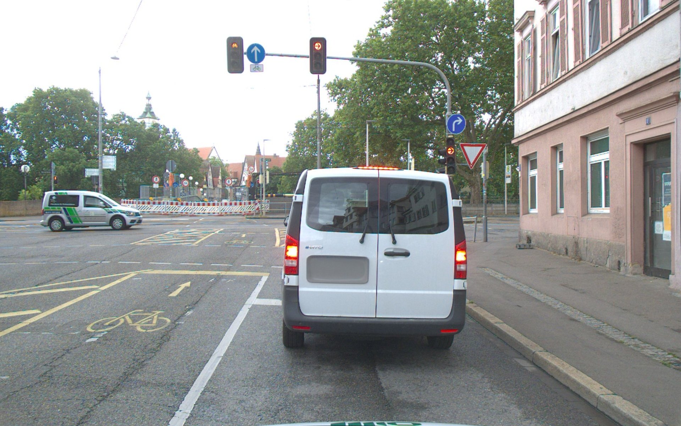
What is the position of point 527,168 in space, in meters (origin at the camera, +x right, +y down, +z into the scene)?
(5.45, -1.18, 17.18)

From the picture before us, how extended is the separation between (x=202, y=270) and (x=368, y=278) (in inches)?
339

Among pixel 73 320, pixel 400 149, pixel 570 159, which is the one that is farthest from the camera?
pixel 400 149

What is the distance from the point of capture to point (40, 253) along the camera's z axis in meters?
17.2

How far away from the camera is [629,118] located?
1106 centimetres

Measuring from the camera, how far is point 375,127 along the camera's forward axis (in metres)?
42.0

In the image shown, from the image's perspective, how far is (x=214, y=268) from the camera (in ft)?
44.5

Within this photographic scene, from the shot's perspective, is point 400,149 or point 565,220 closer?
point 565,220

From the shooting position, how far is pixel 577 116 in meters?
13.4

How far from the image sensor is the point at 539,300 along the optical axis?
9634 millimetres

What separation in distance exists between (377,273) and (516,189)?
41.3 ft

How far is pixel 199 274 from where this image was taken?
12386 mm

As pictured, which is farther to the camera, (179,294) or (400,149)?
(400,149)

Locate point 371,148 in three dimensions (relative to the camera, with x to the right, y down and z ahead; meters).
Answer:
(2.29, -5.23, 51.16)

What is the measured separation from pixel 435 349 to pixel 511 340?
189cm

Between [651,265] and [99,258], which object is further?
[99,258]

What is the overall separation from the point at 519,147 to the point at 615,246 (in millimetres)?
6685

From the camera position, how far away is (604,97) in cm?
1226

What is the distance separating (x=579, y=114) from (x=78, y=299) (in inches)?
436

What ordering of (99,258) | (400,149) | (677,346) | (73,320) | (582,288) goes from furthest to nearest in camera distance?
(400,149) > (99,258) > (582,288) > (73,320) > (677,346)

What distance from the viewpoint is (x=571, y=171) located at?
14.1m

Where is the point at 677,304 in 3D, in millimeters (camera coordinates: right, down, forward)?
(5194, 1421, 8970)

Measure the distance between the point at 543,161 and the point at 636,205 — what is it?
498cm
